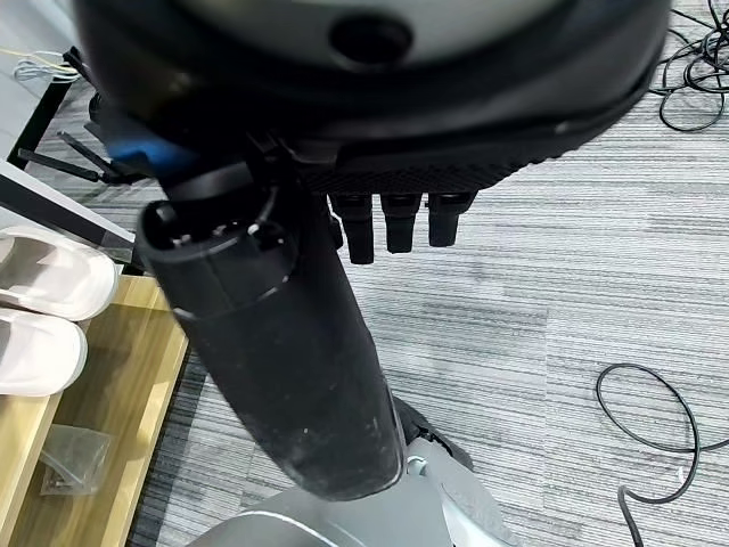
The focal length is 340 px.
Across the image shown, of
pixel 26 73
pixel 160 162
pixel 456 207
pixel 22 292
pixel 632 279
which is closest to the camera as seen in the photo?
pixel 160 162

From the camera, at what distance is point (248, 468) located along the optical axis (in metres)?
0.614

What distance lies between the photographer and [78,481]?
55.3 centimetres

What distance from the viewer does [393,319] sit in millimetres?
661

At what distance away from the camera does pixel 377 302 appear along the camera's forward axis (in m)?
0.681

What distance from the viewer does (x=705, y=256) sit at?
1.832 feet

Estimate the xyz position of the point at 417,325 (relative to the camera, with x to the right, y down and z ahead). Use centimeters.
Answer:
(10.2, 7.7, 64.7)

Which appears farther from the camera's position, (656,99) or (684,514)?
(656,99)

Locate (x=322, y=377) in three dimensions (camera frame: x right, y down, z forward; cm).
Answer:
(-1.0, 2.2, 8.1)

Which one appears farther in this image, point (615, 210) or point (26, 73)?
point (26, 73)

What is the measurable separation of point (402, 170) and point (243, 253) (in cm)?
3.2

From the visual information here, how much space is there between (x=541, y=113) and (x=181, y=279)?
6.4 cm

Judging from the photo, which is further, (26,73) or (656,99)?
(26,73)

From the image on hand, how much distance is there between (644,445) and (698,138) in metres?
0.559

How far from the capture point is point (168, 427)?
687mm

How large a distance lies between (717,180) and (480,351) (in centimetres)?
51.2

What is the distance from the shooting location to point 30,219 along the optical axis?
415 millimetres

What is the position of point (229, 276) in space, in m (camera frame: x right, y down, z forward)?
(-0.025, -0.002, 0.063)

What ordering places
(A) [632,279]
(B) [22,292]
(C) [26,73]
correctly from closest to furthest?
(B) [22,292] < (A) [632,279] < (C) [26,73]

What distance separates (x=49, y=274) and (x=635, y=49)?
0.571 m

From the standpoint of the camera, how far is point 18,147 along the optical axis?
109.1 cm

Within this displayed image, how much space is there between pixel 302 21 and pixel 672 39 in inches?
41.07

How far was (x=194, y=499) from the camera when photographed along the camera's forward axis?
24.41 inches
